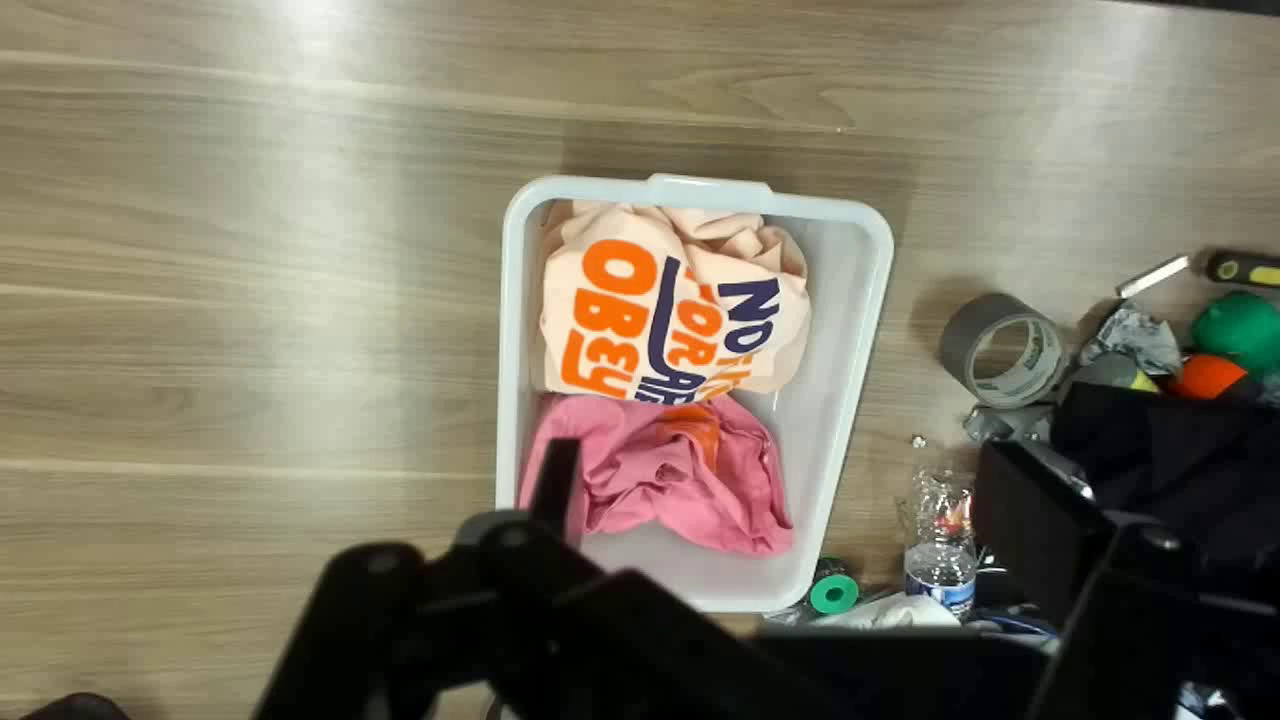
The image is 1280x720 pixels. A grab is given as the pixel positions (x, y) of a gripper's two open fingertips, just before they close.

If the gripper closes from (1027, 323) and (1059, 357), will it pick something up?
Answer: No

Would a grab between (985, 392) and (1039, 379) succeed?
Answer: No

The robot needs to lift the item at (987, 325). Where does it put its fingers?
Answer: [[1015, 346], [1072, 335]]

